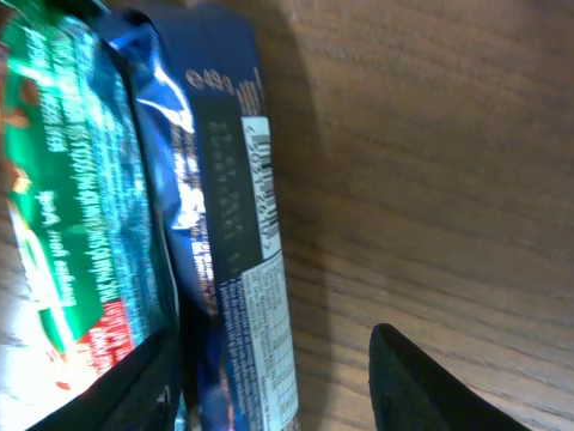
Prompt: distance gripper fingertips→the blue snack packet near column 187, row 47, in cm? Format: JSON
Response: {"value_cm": 7.1}

